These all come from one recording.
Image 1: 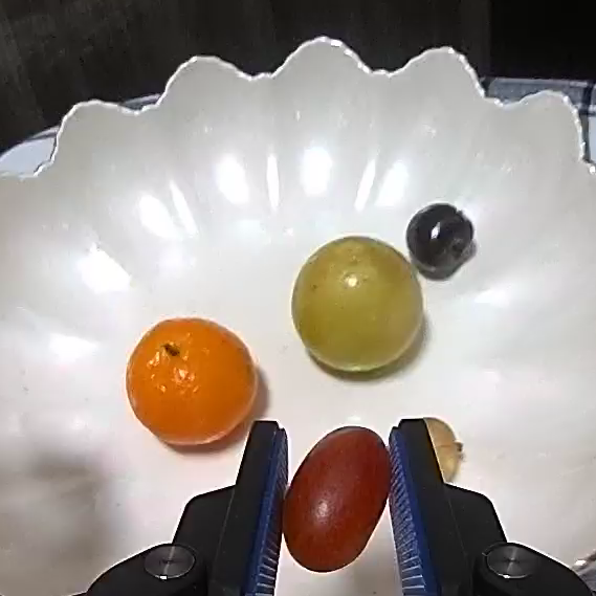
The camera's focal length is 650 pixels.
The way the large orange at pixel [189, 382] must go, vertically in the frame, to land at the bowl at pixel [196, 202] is up.
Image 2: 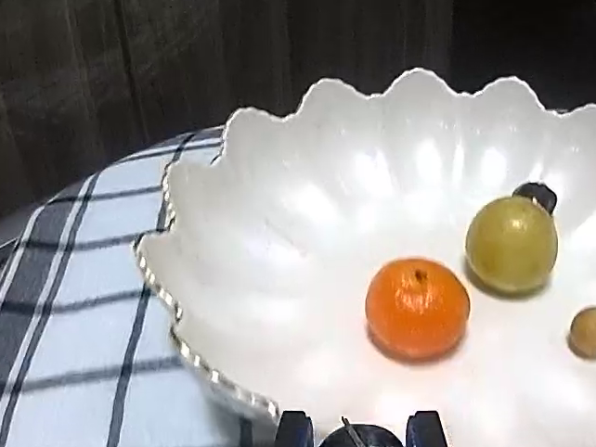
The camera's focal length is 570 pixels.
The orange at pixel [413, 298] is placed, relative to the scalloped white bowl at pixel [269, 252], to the right in this shot.
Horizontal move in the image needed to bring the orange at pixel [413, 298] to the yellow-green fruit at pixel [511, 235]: right.
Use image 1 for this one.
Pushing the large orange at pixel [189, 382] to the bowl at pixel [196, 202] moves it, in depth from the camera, farther
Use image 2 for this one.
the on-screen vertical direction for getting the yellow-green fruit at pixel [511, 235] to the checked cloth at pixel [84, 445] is down
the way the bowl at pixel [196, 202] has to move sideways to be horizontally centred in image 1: right.
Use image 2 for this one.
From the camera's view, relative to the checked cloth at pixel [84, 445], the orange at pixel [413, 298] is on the right.
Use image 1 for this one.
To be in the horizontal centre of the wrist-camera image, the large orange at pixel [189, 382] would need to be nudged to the right.
